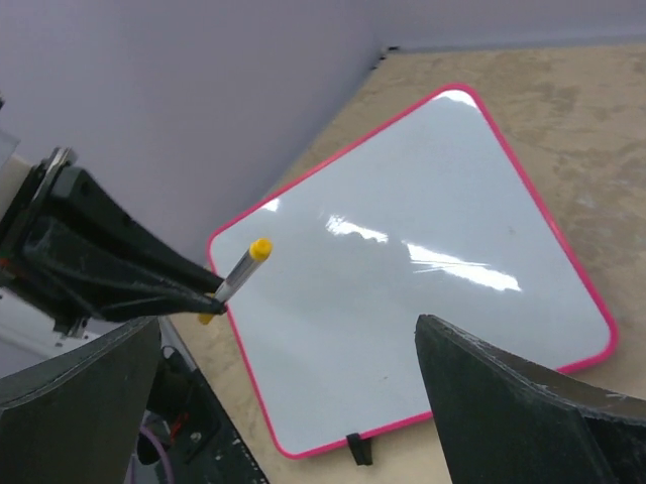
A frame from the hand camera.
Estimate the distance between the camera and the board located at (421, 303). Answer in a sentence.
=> From the lens, the board located at (421, 303) is about 427 mm away.
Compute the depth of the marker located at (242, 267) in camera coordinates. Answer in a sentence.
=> The marker located at (242, 267) is at a depth of 244 mm.
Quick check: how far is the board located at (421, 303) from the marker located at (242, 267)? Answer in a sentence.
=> The distance of the board located at (421, 303) from the marker located at (242, 267) is about 234 mm.
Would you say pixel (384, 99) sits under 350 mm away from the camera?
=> No.
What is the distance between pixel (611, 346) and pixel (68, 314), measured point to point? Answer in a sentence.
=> The direct distance between pixel (611, 346) and pixel (68, 314) works out to 403 mm.
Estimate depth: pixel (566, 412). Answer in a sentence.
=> In this image, the depth of pixel (566, 412) is roughly 67 mm.
